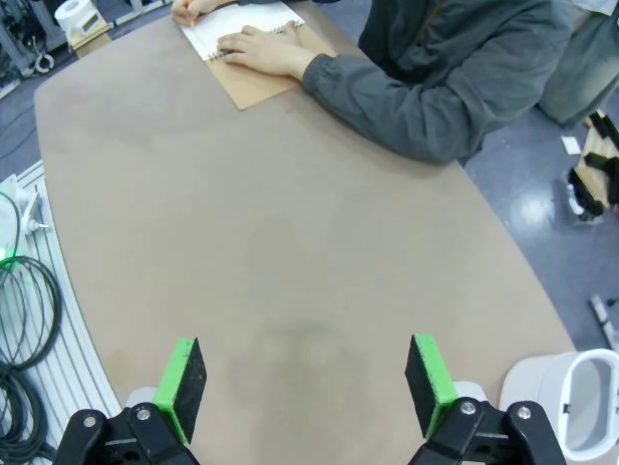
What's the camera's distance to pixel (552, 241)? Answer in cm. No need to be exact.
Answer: 147 cm
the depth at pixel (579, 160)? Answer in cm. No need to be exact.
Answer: 165 cm
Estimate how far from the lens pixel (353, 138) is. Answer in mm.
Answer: 537 mm
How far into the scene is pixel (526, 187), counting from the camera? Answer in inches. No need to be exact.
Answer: 61 in
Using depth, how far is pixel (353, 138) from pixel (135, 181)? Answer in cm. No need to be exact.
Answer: 33 cm
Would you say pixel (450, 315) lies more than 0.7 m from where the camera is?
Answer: no
